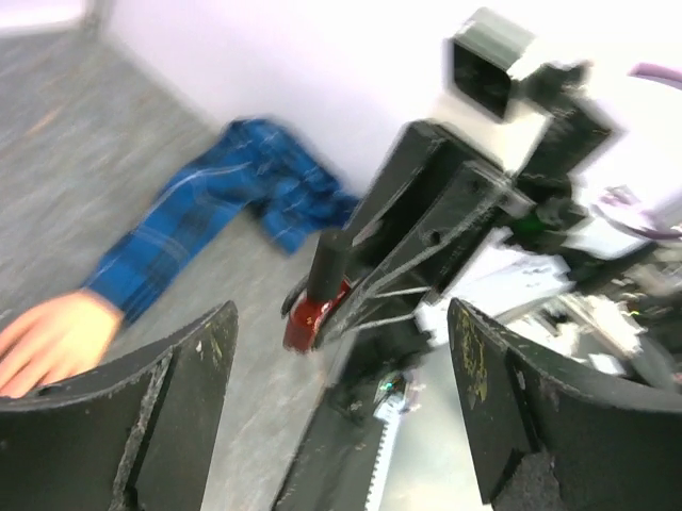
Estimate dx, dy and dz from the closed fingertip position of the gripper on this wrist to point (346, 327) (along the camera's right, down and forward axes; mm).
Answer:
(1, 19, 73)

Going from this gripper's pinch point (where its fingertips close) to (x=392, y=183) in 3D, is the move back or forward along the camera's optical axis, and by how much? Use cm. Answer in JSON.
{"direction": "forward", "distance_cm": 7.7}

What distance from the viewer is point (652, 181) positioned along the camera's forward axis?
706mm

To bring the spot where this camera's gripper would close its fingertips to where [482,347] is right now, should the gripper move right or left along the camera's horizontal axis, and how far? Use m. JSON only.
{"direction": "right", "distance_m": 0.037}

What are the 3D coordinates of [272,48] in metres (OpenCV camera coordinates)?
(-0.135, -0.376, 0.748)

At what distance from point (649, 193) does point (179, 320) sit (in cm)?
78.7

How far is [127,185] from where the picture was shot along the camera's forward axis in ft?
2.01

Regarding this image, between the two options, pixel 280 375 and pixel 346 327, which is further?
pixel 280 375

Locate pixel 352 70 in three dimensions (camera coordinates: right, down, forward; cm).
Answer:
(0.9, -32.9, 73.4)

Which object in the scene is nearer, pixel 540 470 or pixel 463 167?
pixel 540 470

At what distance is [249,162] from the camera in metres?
0.70

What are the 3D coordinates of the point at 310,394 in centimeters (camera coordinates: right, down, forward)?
(-5.2, 19.4, 58.9)

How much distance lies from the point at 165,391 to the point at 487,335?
78 millimetres

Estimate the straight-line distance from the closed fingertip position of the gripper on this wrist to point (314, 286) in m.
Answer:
0.05

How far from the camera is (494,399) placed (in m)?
0.10

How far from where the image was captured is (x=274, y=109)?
0.81 meters

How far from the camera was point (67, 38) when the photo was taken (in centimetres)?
72.0

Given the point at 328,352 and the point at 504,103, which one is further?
the point at 328,352

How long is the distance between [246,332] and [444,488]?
381 millimetres

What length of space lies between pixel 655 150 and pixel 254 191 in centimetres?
66.3

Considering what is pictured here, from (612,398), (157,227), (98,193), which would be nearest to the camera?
(612,398)

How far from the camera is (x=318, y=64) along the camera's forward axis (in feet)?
2.44

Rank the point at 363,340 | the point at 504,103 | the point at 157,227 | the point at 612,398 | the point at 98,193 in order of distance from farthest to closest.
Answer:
the point at 363,340 > the point at 98,193 > the point at 157,227 > the point at 504,103 > the point at 612,398

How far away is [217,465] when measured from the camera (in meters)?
0.46

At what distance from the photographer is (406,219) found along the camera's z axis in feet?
0.76

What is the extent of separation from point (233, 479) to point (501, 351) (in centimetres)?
46.1

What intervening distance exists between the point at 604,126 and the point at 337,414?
1.603ft
